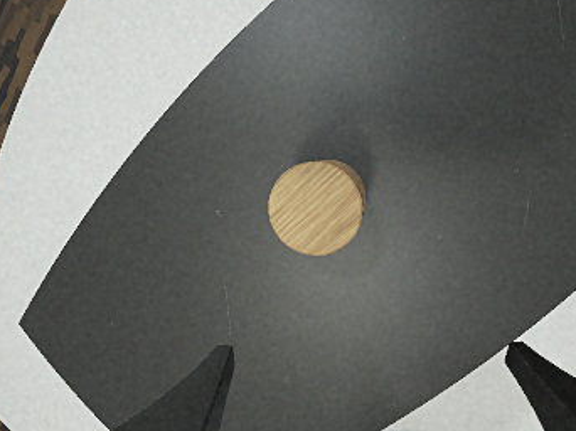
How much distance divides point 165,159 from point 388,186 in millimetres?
166

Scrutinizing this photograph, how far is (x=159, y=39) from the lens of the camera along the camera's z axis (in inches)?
11.36

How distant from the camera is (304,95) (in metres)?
0.27

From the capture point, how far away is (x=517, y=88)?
23.7 cm

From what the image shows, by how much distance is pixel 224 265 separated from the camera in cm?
30.3

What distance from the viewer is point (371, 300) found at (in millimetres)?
283

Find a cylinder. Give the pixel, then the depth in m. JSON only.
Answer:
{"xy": [317, 206], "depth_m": 0.215}

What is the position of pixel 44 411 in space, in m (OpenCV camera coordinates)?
(-0.304, 0.231, 0.392)

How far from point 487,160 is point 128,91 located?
27.5cm

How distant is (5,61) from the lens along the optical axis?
1.41 m

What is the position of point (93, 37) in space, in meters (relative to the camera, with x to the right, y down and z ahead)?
(-0.168, -0.157, 0.301)

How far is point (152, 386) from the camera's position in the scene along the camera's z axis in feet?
1.11

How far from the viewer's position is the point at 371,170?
26.9 cm

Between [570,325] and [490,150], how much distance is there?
6.03 inches
